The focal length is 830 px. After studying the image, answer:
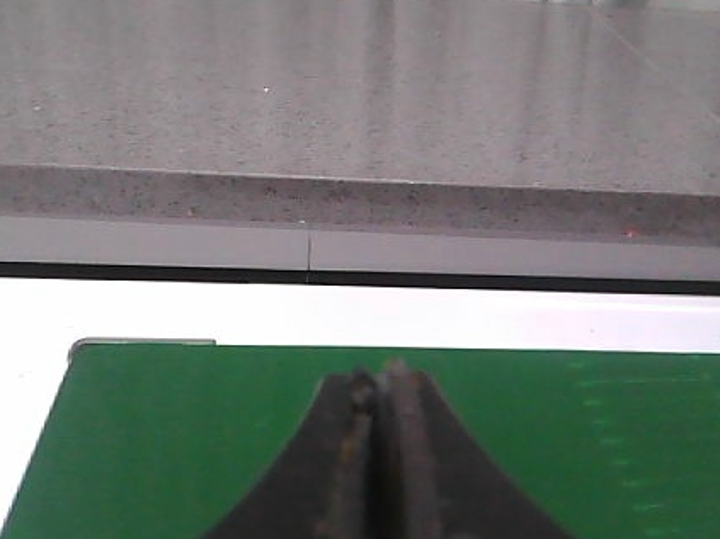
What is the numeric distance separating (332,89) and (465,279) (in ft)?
0.784

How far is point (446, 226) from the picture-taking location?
0.637 meters

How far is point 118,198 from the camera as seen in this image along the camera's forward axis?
0.616 meters

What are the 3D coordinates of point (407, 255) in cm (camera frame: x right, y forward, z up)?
(3.8, 66.5, 1.1)

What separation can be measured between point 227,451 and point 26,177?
1.003 feet

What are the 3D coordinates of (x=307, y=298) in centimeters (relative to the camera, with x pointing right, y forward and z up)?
(-4.1, 64.7, -2.2)

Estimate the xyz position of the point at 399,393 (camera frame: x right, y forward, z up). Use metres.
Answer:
(0.005, 0.111, -0.016)

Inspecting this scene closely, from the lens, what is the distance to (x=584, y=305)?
662mm

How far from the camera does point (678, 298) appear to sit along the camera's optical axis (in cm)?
67.7

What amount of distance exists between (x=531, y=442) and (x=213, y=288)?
313 millimetres

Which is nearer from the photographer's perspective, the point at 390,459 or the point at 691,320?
the point at 390,459

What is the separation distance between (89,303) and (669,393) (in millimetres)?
407

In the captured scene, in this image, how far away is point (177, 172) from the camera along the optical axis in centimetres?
60.6

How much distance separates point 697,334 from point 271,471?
0.606 m

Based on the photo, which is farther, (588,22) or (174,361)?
(588,22)

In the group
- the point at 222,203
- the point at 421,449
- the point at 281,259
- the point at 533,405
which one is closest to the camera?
the point at 421,449

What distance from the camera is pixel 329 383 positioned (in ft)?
0.380

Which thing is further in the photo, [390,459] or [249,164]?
[249,164]

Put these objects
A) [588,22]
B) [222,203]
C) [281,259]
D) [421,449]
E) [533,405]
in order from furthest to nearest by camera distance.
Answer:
[588,22], [281,259], [222,203], [533,405], [421,449]

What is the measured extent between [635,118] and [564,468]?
1.513 ft

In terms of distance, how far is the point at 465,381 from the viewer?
461 mm

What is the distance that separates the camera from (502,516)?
0.080 m

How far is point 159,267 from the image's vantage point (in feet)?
2.169
